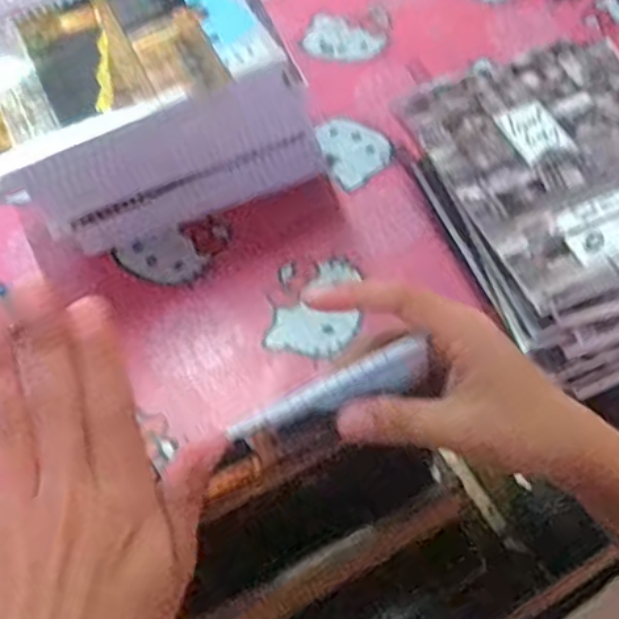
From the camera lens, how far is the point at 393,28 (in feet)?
2.37

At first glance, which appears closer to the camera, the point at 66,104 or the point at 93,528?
the point at 93,528

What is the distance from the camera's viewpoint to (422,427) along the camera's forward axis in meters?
0.36

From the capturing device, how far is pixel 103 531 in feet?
1.01

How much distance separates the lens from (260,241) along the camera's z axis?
0.60 m

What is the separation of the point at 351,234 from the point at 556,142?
0.17 metres

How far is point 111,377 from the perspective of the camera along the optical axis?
0.31m

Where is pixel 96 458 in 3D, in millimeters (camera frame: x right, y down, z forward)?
(-84, 58, 308)

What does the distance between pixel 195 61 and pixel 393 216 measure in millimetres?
191

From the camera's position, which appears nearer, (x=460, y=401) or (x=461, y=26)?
(x=460, y=401)

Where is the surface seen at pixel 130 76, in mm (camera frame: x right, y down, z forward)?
(-118, -155, 503)

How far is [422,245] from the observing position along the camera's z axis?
57.5 centimetres

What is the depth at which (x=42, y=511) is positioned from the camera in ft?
0.99

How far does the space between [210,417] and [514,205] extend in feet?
0.81

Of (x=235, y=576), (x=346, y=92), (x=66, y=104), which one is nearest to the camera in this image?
(x=235, y=576)

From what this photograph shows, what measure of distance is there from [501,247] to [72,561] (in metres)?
0.30

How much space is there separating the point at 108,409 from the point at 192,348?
9.45 inches

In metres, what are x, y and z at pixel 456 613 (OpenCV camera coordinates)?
(0.087, 0.179, 0.456)

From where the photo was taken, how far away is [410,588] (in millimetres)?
456

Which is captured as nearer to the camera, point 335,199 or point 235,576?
point 235,576

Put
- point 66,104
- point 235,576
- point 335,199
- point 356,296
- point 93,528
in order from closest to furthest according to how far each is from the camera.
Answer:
1. point 93,528
2. point 356,296
3. point 235,576
4. point 66,104
5. point 335,199

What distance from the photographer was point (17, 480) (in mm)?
300

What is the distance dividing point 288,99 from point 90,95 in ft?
0.44
